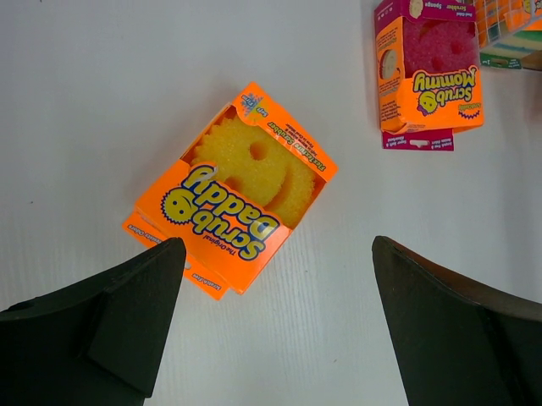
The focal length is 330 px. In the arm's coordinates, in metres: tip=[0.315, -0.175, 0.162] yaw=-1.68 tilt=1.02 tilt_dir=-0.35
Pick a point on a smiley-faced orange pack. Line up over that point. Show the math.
Smiley-faced orange pack: at (235, 194)
Going straight down, the gripper lands at: (227, 243)
Offset right in the image ≈ 0.006 m
Offset up in the image ≈ 0.036 m
Image right, in the arm's axes = (cos(yaw), sin(yaw)) = (cos(-1.68), sin(-1.68)) = (-0.109, -0.994)
Image up, in the arm's axes = (-sin(yaw), cos(yaw)) = (0.994, -0.109)
Move = offset right * image right + offset up * image up = 0.006 * (-0.109, -0.994) + 0.036 * (0.994, -0.109) = (0.035, -0.010) m
Target = tip + move = (0.315, -0.175) + (0.035, -0.010) = (0.350, -0.185) m
Length of the move = sqrt(0.035^2 + (-0.010)^2) = 0.036 m
Lined up before the move (within 0.02 m)? 0.036 >= 0.02, so no
